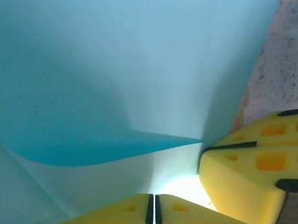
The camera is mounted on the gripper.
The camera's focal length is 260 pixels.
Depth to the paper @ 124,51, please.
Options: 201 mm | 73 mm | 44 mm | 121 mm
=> 73 mm
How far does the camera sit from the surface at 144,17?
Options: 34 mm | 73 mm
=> 73 mm
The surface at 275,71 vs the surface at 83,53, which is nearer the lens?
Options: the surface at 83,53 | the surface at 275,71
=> the surface at 83,53
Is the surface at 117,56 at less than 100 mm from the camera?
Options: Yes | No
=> Yes
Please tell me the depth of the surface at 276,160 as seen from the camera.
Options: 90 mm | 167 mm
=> 90 mm
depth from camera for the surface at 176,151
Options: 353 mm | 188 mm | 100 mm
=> 100 mm
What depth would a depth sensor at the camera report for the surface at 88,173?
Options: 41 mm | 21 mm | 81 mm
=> 81 mm
